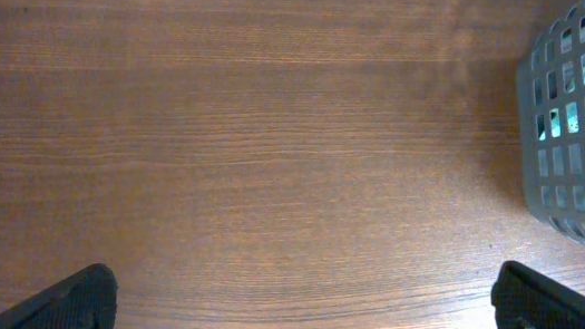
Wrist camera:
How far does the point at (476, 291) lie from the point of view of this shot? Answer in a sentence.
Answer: The distance from the camera to the point at (476, 291) is 373 mm.
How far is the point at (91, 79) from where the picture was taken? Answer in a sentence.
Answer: In this image, the depth of the point at (91, 79) is roughly 387 mm.
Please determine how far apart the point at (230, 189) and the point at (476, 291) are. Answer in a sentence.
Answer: A string stretched from the point at (230, 189) to the point at (476, 291) would measure 282 mm.
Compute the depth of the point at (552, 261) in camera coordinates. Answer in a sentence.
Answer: The point at (552, 261) is at a depth of 376 mm.
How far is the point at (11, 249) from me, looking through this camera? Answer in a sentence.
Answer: Seen from the camera, the point at (11, 249) lies at a depth of 373 mm.
